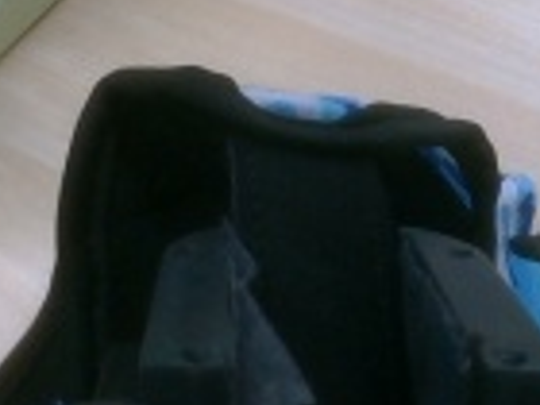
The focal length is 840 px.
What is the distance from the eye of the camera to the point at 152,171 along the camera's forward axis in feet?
0.319

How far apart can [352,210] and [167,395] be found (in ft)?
0.107

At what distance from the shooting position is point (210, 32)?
25.6cm

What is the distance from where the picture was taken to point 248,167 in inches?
3.67

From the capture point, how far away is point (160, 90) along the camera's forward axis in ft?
0.316

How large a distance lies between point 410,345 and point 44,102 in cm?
18.1

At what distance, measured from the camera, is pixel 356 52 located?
0.247 metres

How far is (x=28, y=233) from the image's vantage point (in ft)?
0.706

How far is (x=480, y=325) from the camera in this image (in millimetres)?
76

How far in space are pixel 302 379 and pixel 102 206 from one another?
3.1 centimetres

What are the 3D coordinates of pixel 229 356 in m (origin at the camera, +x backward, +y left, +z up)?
(-0.069, 0.003, -0.013)

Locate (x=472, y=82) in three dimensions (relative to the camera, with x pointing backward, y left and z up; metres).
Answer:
(-0.238, -0.056, 0.033)

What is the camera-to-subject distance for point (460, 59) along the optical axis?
24.3 centimetres

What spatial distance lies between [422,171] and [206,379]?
1.58 inches

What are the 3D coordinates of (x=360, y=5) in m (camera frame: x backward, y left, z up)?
(-0.259, -0.027, 0.059)

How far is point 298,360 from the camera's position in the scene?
0.288 ft
